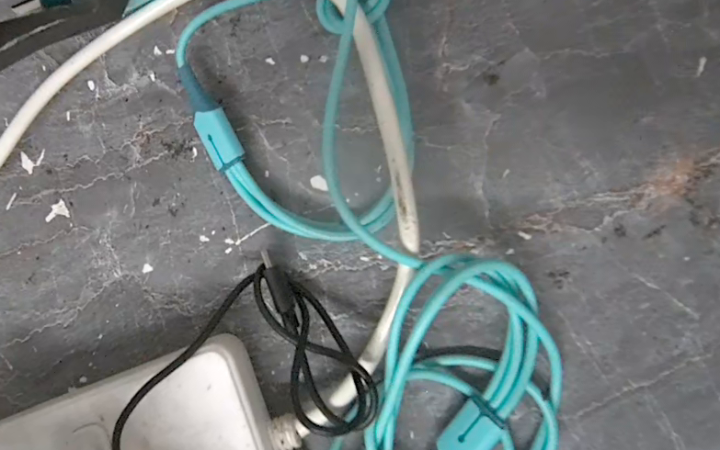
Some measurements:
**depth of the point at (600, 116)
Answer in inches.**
10in

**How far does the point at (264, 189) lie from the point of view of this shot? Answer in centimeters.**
24cm

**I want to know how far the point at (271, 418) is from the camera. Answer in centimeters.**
24cm

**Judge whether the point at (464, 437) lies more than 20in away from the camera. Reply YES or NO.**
NO

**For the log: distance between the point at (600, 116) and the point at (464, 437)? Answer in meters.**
0.12m

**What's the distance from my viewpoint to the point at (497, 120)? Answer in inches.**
10in

